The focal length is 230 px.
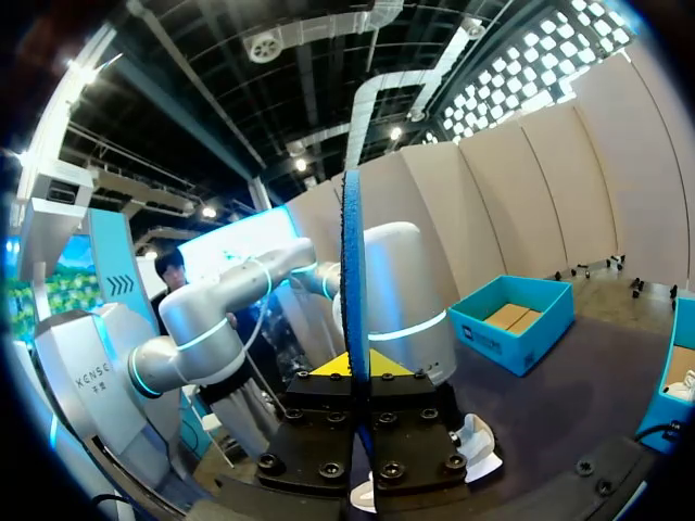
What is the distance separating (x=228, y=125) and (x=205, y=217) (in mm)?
2725

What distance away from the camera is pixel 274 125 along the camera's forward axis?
4.076 meters

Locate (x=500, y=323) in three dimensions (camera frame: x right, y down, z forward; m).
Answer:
(0.525, 0.217, 0.744)

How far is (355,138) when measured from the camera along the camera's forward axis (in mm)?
4902

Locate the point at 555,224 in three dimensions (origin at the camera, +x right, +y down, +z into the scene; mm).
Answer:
(2043, -458, 1758)

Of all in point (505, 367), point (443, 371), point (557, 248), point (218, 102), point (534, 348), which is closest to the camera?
point (443, 371)

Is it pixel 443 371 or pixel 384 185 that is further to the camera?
pixel 384 185

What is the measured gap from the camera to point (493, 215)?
2.076 meters

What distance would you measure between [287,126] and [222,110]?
1797 millimetres

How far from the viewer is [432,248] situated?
6.270 ft

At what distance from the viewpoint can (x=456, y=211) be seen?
6.412 ft

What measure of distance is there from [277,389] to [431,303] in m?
2.409

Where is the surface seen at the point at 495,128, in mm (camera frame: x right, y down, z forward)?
(1403, -1466, 1788)

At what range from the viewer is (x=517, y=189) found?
186.1cm

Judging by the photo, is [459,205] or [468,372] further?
[459,205]

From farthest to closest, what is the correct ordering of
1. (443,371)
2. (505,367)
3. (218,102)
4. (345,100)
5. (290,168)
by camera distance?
(290,168), (345,100), (218,102), (505,367), (443,371)

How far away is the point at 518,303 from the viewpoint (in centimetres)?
77.2

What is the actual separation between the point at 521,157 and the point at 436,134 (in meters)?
4.110

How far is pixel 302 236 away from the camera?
2.028 meters

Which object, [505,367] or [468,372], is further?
[468,372]

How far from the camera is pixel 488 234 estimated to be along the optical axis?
6.868 feet

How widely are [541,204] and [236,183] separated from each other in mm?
6383

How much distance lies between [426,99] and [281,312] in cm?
517.4
